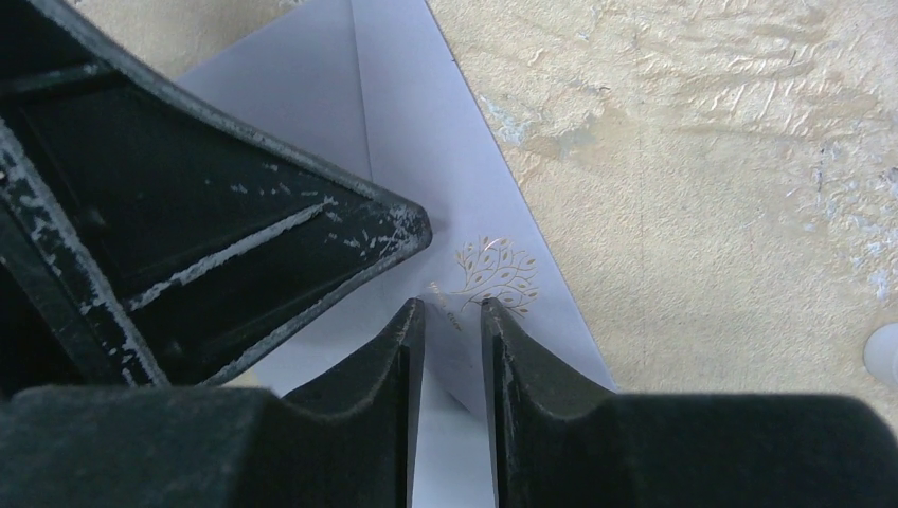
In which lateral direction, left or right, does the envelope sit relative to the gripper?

Left, judging by the image.

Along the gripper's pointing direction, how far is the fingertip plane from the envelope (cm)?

Still 6.4 centimeters.

